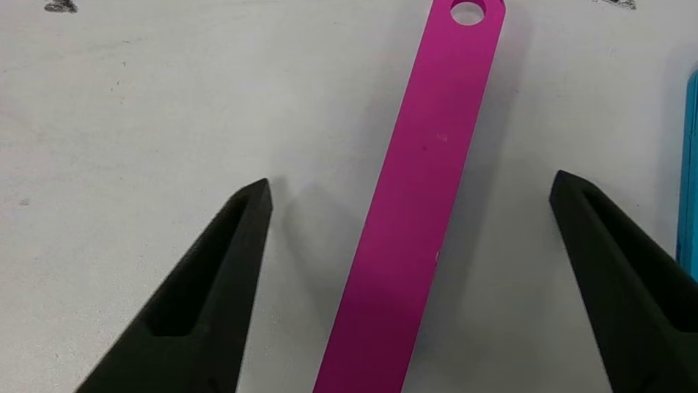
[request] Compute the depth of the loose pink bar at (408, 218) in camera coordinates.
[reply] Approx. 5 in.
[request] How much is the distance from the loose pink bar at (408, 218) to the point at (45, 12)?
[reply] Approx. 5 in.
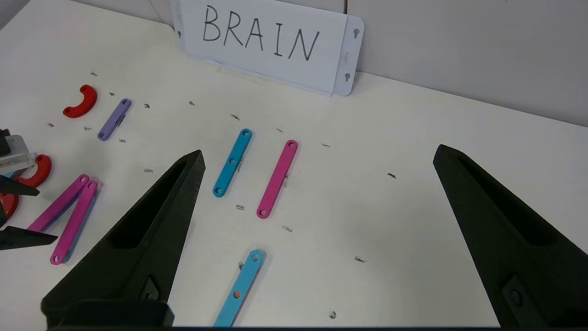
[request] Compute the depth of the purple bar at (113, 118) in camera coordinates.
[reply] Approx. 21 in.
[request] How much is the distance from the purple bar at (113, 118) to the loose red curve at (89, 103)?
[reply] Approx. 3 in.
